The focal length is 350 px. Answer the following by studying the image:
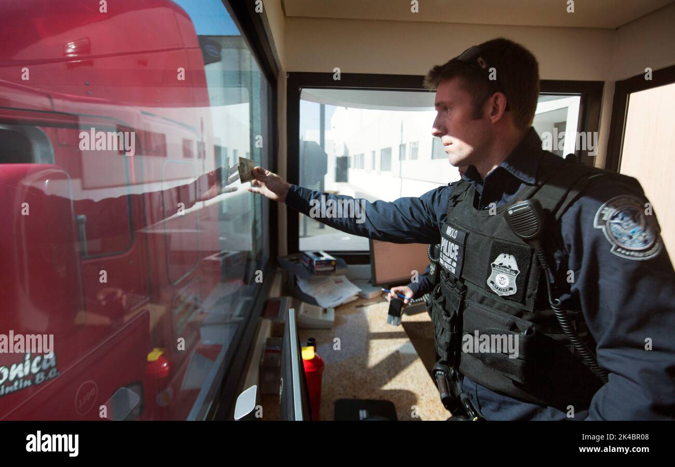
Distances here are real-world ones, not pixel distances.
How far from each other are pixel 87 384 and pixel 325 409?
85 cm

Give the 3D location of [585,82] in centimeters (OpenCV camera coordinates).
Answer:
(177, -107, 253)

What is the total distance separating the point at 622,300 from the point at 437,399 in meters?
0.78

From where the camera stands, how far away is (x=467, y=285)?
3.08 ft

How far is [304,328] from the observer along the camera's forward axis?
1784mm

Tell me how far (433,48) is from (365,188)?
103cm

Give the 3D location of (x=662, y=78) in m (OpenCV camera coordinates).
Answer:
(2.09, -1.00, 2.28)

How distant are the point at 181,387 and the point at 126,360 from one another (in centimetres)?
36

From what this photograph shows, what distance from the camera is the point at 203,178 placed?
1.05 m

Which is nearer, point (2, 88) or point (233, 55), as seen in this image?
point (2, 88)

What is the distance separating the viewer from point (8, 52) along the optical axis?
35 cm

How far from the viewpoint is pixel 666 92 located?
2418 mm

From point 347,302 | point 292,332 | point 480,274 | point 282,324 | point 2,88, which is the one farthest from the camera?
point 347,302

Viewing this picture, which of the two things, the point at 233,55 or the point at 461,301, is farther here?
the point at 233,55

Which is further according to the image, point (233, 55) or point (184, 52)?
point (233, 55)

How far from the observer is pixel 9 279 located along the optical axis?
37 cm

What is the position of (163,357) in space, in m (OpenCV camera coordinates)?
(-0.38, 0.27, 0.78)

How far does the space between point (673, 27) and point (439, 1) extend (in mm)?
1503

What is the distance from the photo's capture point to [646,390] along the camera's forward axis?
2.01ft

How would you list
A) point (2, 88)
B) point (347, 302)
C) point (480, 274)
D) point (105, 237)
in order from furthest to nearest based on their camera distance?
point (347, 302), point (480, 274), point (105, 237), point (2, 88)

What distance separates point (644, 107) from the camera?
8.19 feet

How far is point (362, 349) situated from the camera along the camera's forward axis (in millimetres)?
1572
